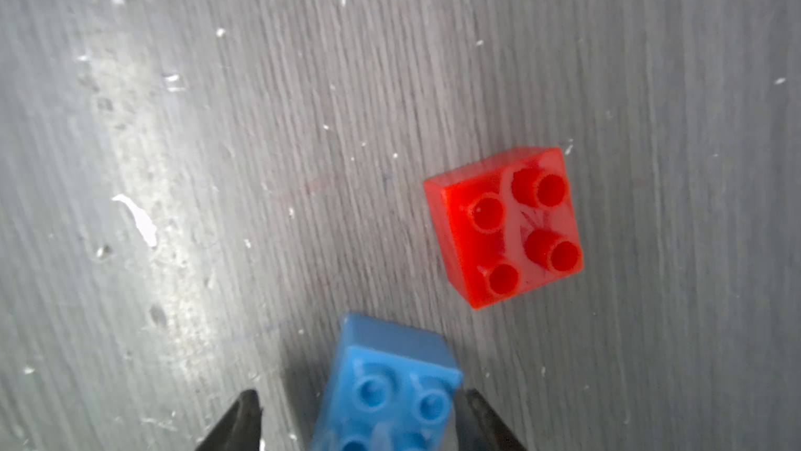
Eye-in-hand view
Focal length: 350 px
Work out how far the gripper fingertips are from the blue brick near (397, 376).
1.5 centimeters
